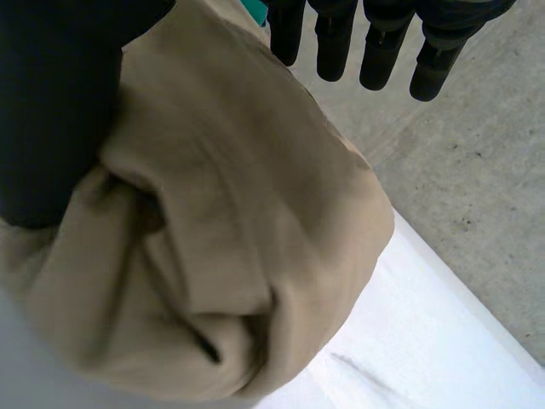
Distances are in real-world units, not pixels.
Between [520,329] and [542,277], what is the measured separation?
91 millimetres

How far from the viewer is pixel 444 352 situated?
254 millimetres

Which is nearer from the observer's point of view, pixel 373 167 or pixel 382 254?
pixel 382 254

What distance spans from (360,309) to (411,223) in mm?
471

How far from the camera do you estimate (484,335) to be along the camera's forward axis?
39.3 centimetres

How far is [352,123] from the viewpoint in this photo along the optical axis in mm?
693

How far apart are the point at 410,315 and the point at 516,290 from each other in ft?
1.343

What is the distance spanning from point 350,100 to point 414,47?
0.151m

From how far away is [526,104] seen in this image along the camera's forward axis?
1.775 ft

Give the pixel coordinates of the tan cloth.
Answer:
(231, 221)

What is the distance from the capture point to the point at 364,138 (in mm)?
679

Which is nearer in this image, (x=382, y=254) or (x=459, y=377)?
(x=459, y=377)

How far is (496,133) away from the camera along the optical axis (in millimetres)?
561

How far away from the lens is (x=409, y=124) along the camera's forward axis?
635mm

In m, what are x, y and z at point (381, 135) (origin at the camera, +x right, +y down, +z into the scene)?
(0.220, -0.130, 0.663)

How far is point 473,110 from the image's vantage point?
1.902ft

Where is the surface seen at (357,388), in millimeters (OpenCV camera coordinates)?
(40, 84, 150)
